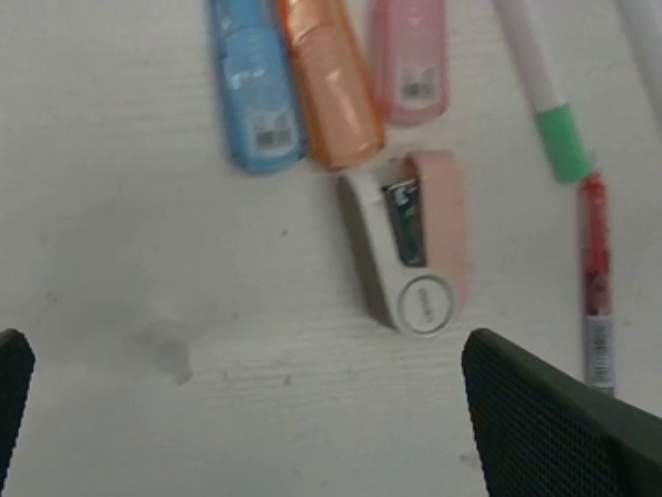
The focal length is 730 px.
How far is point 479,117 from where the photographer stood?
0.287 meters

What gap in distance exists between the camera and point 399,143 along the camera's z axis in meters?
0.279

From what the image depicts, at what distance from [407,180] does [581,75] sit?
92 mm

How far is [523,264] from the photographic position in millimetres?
296

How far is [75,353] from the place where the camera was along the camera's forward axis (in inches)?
9.94

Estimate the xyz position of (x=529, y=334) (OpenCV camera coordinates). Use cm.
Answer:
(8.0, 3.5, 29.8)

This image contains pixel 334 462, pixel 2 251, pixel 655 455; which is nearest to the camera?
pixel 655 455

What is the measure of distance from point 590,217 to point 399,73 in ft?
0.327

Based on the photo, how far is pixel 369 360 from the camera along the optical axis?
0.923ft

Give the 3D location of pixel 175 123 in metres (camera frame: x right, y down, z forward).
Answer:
(-0.056, -0.045, 0.257)

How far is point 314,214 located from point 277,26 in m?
0.069

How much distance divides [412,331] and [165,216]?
0.319ft

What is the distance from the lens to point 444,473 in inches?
11.50

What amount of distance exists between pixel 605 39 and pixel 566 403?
0.232 meters

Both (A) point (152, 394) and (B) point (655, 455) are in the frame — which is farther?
(A) point (152, 394)

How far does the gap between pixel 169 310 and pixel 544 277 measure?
0.492 ft

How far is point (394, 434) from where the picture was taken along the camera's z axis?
0.286 meters

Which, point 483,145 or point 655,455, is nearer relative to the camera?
point 655,455

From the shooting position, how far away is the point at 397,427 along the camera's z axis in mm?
286

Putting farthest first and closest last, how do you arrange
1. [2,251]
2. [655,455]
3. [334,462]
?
[334,462] > [2,251] > [655,455]

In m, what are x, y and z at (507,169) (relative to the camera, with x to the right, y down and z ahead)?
(0.069, -0.031, 0.292)

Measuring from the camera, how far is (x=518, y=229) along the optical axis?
29.4cm

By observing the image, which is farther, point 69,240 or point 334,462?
point 334,462
